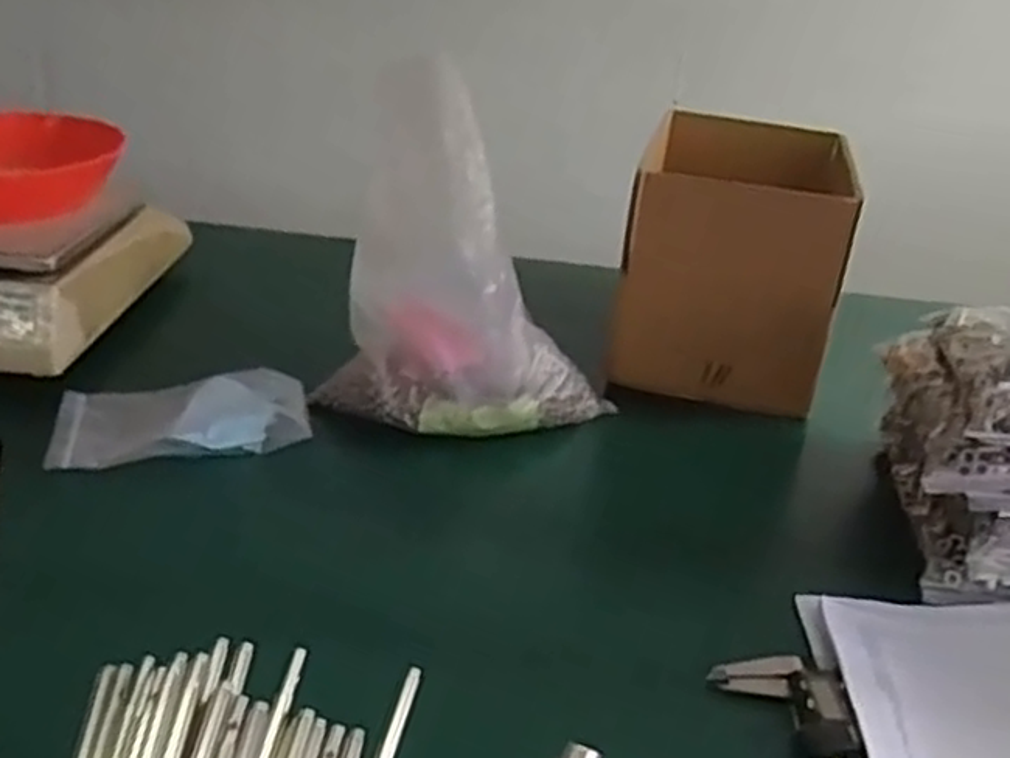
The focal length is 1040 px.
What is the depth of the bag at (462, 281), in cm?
76.4
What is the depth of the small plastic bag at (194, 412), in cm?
79.8
